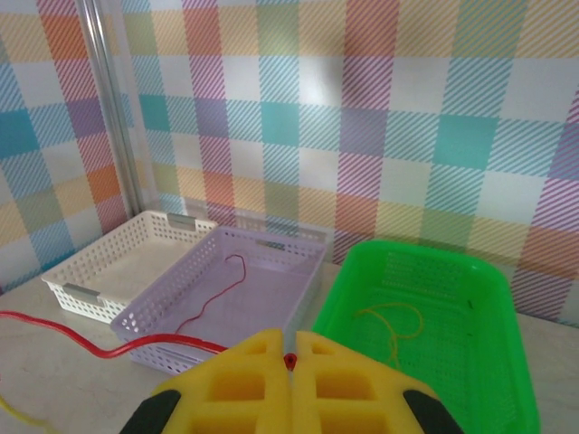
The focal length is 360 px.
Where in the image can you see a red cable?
(136, 344)

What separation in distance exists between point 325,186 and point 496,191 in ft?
1.035

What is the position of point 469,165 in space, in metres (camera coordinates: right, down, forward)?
(0.319, -0.091, 0.611)

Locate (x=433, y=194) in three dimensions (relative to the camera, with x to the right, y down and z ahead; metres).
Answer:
(0.276, -0.044, 0.659)

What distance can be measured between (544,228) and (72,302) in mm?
841

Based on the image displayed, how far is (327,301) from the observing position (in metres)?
0.546

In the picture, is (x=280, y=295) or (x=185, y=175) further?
(x=185, y=175)

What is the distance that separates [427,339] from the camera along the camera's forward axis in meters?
0.591

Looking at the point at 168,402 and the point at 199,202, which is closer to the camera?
the point at 168,402

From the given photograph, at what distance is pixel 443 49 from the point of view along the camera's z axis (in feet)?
1.824

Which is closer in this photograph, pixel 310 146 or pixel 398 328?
pixel 398 328

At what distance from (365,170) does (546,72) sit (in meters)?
0.314

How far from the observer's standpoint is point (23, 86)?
72.8 cm

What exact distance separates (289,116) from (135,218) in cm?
43.3

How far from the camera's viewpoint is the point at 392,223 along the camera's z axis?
72.0 centimetres

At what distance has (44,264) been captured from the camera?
843 mm

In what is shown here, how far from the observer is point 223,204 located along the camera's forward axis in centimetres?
90.6

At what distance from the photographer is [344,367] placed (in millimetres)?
72
